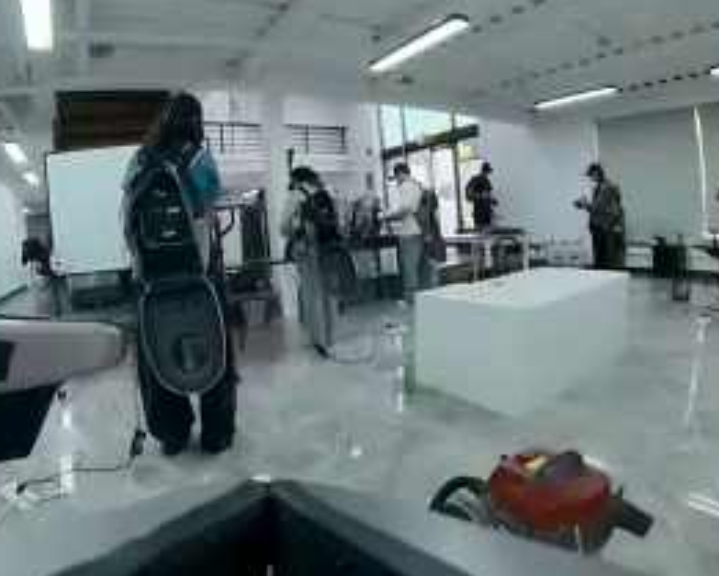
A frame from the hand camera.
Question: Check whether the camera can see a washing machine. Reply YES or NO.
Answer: NO

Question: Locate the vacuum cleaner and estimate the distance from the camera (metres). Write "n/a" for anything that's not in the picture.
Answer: (560,500), 0.82 m

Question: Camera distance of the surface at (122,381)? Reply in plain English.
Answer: Seen from the camera, the surface at (122,381) lies at a depth of 2.69 m.

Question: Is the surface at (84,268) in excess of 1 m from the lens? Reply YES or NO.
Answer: YES

